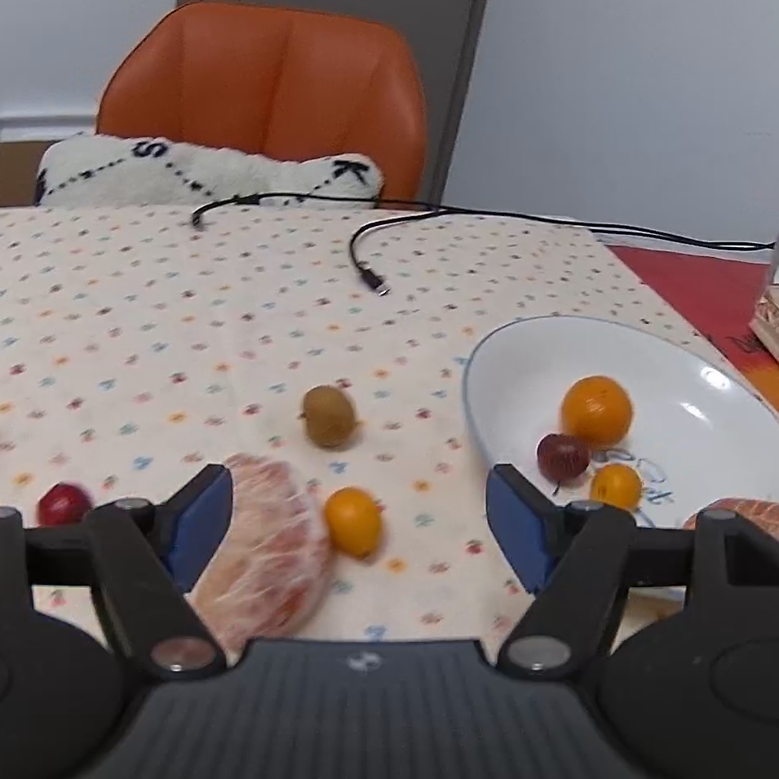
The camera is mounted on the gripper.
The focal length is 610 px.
Which direction should the brown kiwi-like fruit at (x=325, y=407) be nudged, left or right, to bring it sideways toward the dark red fruit at (x=561, y=455) in the picture? Right
If a vertical line swept across the image from left to right, which would it hit last: the brown kiwi-like fruit at (x=325, y=407) or the dark red fruit at (x=561, y=455)? The dark red fruit
